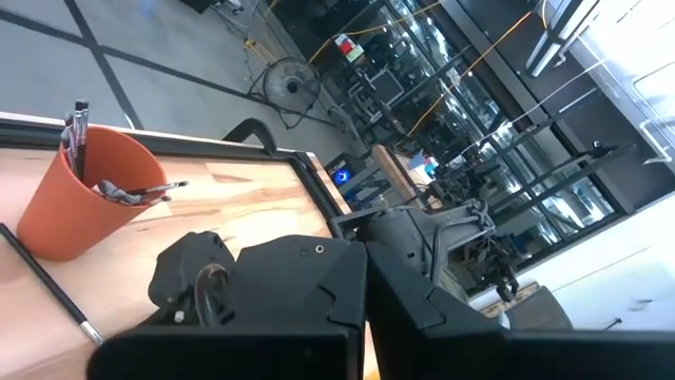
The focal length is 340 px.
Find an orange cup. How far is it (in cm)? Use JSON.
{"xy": [71, 217], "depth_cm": 25.6}
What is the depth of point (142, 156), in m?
0.308
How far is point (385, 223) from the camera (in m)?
0.280
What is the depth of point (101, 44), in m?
1.919
